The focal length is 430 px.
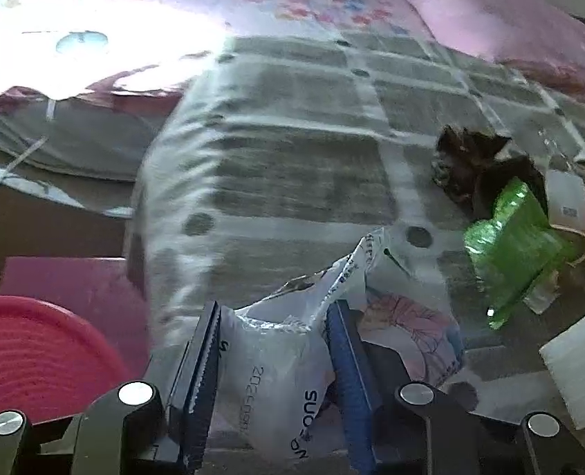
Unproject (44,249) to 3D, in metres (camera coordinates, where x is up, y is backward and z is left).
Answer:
(-0.029, -0.713, 0.467)

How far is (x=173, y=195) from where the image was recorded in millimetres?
248

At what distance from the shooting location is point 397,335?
0.12 metres

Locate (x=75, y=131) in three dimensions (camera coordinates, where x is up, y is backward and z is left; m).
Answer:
(0.173, -0.632, 0.361)

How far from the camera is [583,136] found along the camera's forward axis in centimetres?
38.9

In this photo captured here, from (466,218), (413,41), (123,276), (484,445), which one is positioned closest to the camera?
(484,445)

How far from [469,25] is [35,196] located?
89.4 centimetres

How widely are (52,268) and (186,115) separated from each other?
0.957 feet

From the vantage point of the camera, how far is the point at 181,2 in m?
0.87

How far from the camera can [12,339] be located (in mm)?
239

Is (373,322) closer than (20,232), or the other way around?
(373,322)

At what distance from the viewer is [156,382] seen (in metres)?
0.09

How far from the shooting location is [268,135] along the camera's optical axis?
0.925 feet

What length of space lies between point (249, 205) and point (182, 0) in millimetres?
872

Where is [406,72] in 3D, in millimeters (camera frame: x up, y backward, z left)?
(163, -396, -116)

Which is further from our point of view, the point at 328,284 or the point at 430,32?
the point at 430,32

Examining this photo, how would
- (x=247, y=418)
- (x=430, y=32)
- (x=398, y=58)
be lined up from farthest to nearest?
1. (x=430, y=32)
2. (x=398, y=58)
3. (x=247, y=418)

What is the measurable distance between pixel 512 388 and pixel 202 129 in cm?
24.9

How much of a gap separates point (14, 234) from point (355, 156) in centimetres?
69.0

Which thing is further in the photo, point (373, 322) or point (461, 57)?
point (461, 57)

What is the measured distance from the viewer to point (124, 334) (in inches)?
16.65

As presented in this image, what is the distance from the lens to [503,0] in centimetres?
96.5

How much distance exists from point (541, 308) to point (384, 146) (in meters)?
0.16
